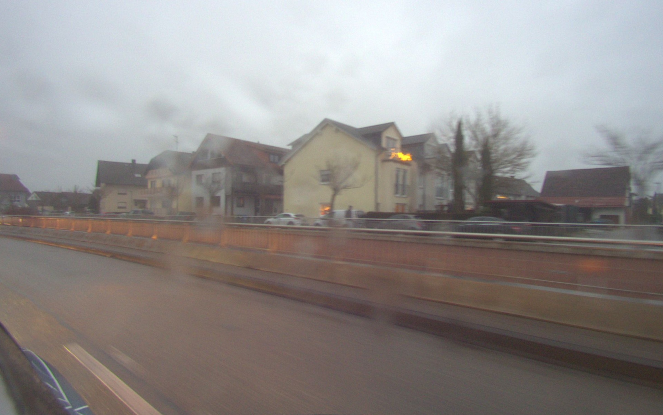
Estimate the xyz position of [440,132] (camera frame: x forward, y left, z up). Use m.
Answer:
(28.50, -9.47, 5.92)

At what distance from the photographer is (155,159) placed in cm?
4974

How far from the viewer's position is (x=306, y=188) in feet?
104

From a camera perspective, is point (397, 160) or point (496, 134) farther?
point (397, 160)

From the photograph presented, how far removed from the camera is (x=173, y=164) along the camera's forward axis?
48170 millimetres

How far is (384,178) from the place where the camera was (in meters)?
28.1

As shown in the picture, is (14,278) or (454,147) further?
(454,147)

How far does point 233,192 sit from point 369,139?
1750 cm

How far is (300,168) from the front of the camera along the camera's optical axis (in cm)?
3224

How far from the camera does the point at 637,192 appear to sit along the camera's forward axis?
1145 cm

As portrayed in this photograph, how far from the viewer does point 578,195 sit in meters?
52.7

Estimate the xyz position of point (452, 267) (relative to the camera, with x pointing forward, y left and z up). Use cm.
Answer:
(1351, -496, -232)

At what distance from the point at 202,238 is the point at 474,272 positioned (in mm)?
9712

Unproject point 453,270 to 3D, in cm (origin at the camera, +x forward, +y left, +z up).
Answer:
(1351, -498, -246)

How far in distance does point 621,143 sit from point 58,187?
186ft

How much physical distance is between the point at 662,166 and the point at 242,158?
3568 cm

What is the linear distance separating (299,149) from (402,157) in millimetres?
9475

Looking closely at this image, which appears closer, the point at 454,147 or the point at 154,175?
the point at 454,147

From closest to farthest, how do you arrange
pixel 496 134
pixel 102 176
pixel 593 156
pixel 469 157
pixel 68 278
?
pixel 68 278
pixel 593 156
pixel 496 134
pixel 469 157
pixel 102 176

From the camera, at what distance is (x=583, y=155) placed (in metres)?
12.6

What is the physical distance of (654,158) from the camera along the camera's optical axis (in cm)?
1113

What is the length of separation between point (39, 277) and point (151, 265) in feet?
8.03

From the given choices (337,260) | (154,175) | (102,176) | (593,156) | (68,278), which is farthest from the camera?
(102,176)
